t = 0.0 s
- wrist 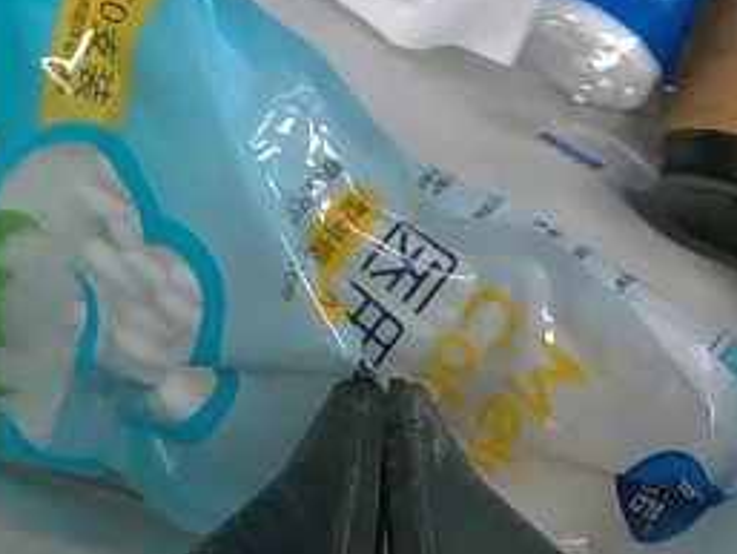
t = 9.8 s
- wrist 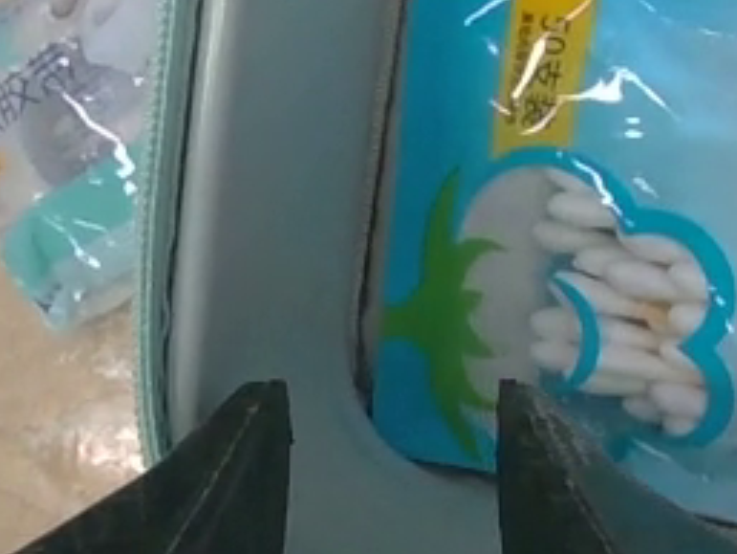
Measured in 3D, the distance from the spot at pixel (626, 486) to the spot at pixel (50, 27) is 164 mm.
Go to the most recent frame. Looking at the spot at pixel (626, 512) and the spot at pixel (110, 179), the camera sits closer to the spot at pixel (626, 512).
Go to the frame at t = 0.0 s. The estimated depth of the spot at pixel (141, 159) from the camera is 158 mm.
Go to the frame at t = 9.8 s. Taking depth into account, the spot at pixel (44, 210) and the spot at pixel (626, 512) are 161 mm apart.
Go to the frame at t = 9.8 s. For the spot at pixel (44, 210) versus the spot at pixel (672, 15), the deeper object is the spot at pixel (44, 210).
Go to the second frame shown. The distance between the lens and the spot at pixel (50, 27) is 225 mm.
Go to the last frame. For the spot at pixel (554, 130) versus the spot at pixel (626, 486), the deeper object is the spot at pixel (554, 130).
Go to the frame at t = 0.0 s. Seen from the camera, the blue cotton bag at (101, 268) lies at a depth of 162 mm.
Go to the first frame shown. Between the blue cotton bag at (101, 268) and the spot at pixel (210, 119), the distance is 27 mm.
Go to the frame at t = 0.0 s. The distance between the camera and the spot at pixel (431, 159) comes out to 231 mm.
